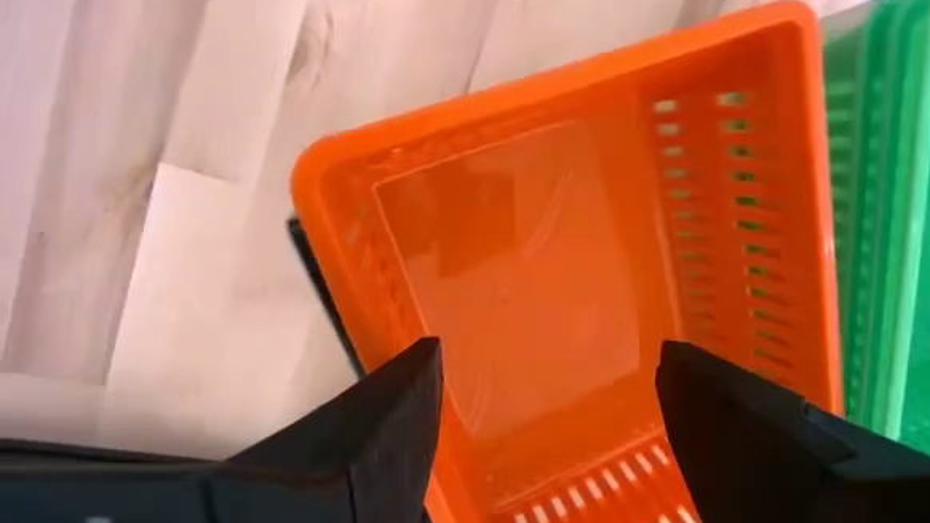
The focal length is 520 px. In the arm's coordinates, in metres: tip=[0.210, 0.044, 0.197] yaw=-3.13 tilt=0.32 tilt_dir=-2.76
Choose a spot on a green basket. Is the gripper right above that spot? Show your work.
Green basket: pixel (924, 151)
Where the gripper would land: (419, 215)
Error right in the image ≈ 0.092 m
Error up in the image ≈ 0.042 m
Image right, in the arm's axes = (cos(yaw), sin(yaw)) = (cos(-3.13), sin(-3.13)) = (-1.000, -0.012)
Image up, in the arm's axes = (-sin(yaw), cos(yaw)) = (0.012, -1.000)
Move = error right × image right + error up × image up = 0.092 × (-1.000, -0.012) + 0.042 × (0.012, -1.000) = (-0.091, -0.043) m
New position = tip + move = (0.210, 0.044) + (-0.091, -0.043) = (0.119, 0.001) m
Length of the move = √((-0.091)² + (-0.043)²) = 0.101 m
Lined up (within 0.02 m)? 0.101 ≥ 0.02, so no
